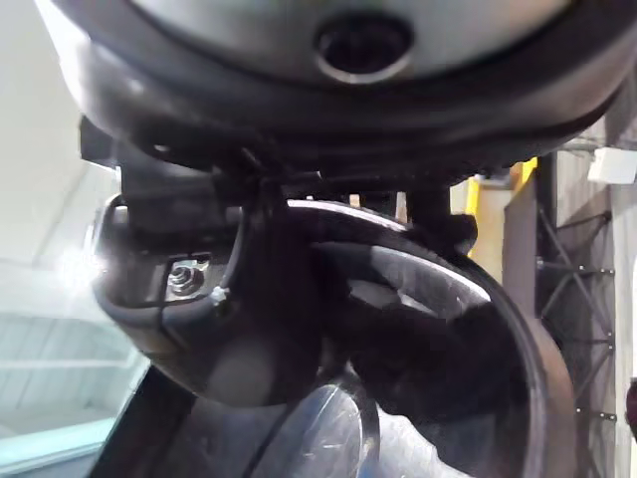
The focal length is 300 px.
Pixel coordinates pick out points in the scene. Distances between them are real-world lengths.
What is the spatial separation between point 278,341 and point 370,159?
0.059 m

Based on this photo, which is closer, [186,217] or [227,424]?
[186,217]

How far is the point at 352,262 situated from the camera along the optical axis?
4.25 inches

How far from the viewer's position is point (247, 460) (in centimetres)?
13.7

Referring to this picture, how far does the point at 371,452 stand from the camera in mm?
116

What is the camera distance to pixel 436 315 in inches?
3.91

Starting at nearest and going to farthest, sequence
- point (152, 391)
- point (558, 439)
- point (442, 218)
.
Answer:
point (558, 439) < point (442, 218) < point (152, 391)

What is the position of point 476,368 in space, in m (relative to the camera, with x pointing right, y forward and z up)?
(0.044, 0.088, -0.037)

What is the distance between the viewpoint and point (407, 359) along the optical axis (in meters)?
0.101

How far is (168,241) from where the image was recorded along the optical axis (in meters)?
0.079

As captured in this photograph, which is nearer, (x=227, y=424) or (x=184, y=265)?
(x=184, y=265)

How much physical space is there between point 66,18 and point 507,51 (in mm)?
66

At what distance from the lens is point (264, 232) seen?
3.07 inches

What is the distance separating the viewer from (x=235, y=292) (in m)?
0.074

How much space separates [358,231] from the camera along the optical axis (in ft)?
0.348

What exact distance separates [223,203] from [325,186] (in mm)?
27

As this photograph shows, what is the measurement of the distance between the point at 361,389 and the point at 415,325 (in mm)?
32

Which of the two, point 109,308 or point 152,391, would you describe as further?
point 152,391

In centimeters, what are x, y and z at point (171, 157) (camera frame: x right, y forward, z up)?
(-3.3, 6.4, 1.8)

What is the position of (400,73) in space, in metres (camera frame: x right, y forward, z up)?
(0.012, 0.049, 0.028)

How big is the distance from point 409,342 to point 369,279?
2.5 centimetres

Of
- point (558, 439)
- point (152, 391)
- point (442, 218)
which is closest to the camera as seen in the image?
point (558, 439)

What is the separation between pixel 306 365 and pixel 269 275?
0.127ft
